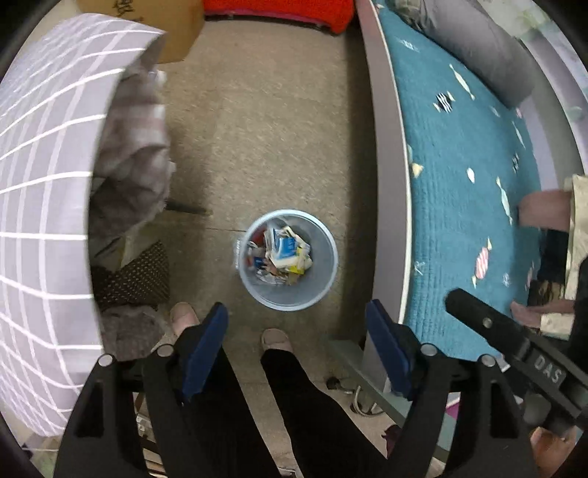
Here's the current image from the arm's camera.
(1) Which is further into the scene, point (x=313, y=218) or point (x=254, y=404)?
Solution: point (x=254, y=404)
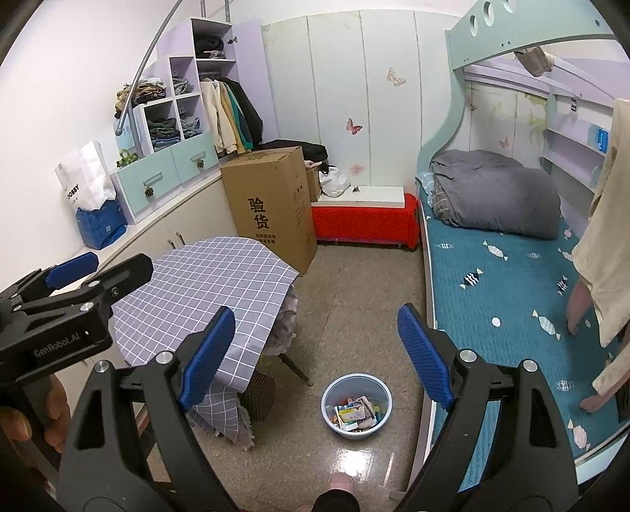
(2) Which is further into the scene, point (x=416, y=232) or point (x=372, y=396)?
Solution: point (x=416, y=232)
